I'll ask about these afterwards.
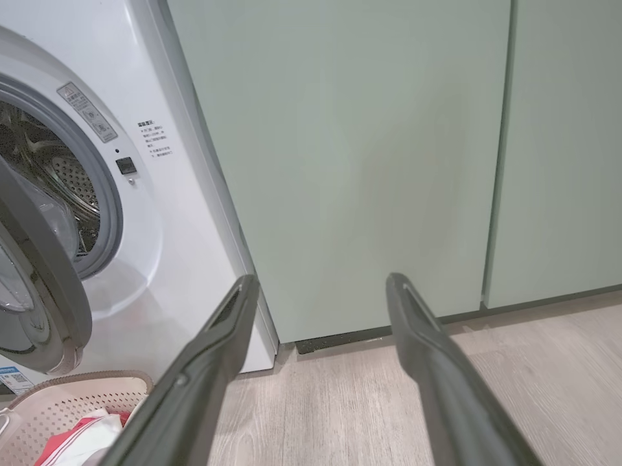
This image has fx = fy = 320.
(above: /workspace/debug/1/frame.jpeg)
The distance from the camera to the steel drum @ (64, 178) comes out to 53.2 centimeters.
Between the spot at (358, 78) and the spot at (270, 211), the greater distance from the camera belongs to the spot at (270, 211).
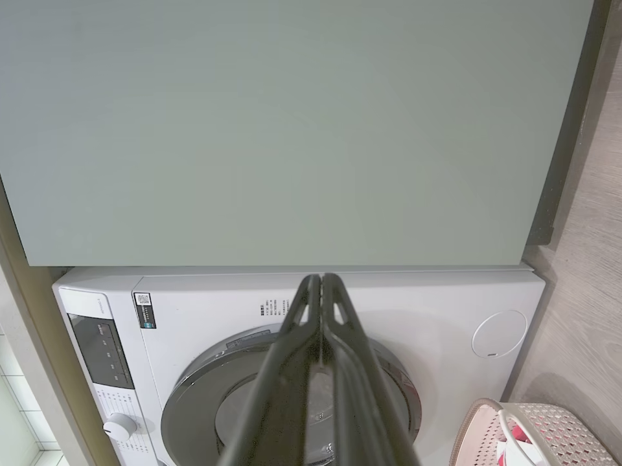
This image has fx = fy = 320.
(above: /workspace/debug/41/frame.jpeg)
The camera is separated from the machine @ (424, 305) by 55.2 centimeters.
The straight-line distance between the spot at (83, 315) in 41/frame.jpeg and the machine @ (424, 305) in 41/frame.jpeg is 58.8 centimeters.
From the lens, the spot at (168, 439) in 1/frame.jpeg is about 5.5 centimeters away.
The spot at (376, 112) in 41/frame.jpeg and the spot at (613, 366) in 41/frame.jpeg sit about 53.8 centimeters from each other.
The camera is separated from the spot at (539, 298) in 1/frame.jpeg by 63.2 centimeters.
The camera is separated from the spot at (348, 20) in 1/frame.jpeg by 41.2 centimeters.
